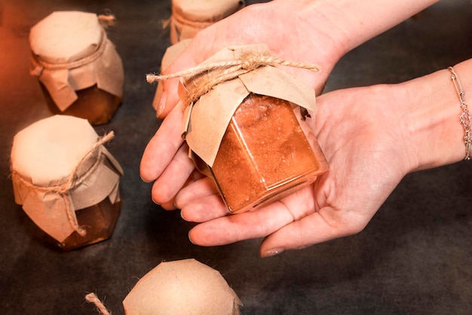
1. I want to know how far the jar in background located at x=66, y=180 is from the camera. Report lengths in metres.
0.470m
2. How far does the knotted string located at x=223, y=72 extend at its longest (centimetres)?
9.6cm
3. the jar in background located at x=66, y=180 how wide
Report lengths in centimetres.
7.2cm
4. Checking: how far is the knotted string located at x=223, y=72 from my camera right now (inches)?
16.6in
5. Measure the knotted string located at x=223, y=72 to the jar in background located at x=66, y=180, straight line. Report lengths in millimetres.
129mm
